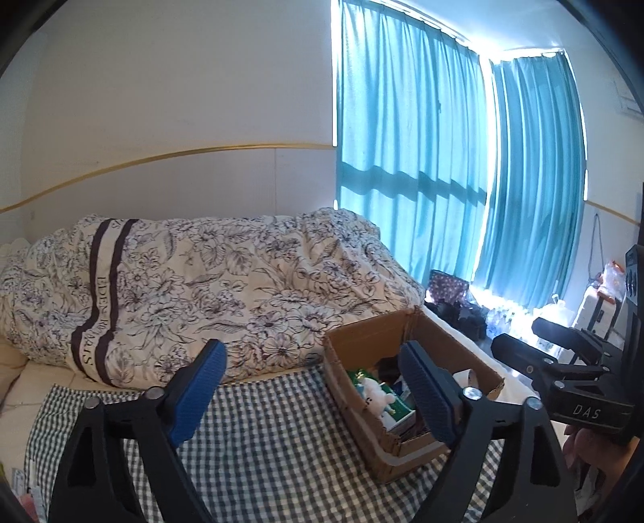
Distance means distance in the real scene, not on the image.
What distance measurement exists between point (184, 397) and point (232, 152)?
1242 millimetres

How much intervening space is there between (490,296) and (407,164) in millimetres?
1481

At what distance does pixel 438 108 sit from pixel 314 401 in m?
1.933

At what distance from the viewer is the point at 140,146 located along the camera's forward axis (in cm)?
90.2

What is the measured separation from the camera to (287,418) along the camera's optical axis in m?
0.441

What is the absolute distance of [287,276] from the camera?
0.730m

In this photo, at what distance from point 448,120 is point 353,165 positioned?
930 millimetres

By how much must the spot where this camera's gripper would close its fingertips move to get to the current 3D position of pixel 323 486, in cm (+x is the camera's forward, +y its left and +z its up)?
(16.7, -1.9, -30.8)

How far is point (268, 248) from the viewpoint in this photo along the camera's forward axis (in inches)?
30.48

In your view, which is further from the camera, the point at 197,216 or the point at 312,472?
the point at 197,216

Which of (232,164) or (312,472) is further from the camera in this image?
(232,164)

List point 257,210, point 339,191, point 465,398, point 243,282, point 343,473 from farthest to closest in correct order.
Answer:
point 339,191 → point 257,210 → point 243,282 → point 343,473 → point 465,398

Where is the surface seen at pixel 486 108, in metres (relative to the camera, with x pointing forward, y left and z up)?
(1.401, -1.548, 1.494)

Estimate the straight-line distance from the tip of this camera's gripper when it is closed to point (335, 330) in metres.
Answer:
0.344

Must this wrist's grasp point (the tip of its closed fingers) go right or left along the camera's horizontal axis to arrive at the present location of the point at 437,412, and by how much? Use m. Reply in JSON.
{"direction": "right", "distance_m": 0.050}

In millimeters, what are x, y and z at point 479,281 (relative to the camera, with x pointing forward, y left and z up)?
(2046, -1644, -56)

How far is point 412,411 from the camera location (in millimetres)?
328

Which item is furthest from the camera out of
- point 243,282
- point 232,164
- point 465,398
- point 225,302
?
point 232,164

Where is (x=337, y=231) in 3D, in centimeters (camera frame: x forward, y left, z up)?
(80.9, -8.4, 14.7)

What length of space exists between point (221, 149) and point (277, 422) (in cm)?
116.5

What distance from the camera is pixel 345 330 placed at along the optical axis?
47.1 cm

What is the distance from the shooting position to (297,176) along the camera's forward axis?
1222mm

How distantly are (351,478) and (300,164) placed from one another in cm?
128.5

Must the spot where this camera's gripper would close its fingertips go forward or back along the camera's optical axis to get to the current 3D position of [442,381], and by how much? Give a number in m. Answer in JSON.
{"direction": "back", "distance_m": 0.045}

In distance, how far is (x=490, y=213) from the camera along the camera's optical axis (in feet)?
5.891

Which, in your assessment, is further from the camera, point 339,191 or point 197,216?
point 339,191

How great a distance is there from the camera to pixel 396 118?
1288 millimetres
